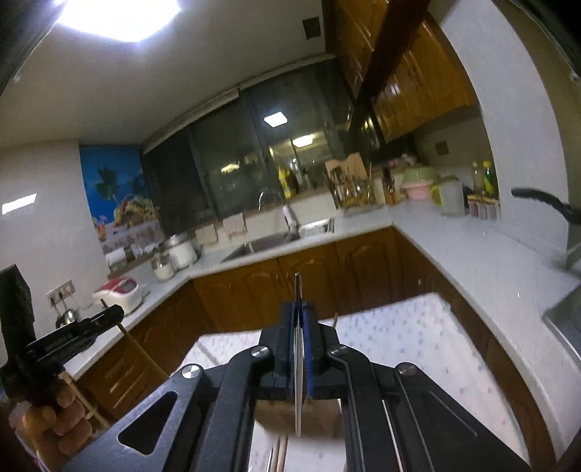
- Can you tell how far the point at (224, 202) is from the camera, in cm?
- Close to 200.6 centimeters.
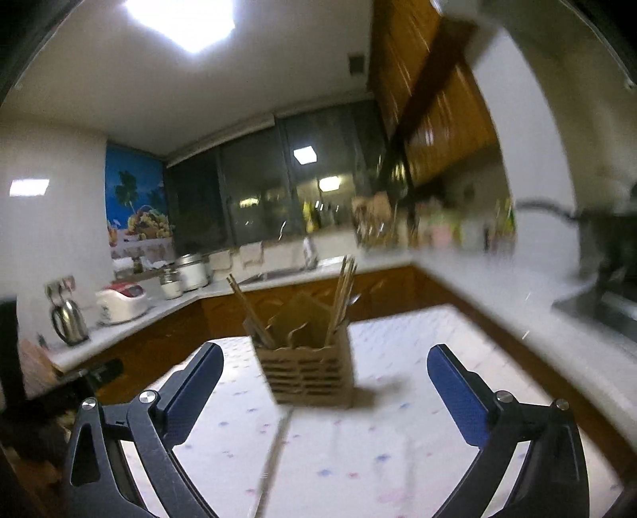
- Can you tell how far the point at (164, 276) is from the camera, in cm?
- Close to 151.2 centimeters.
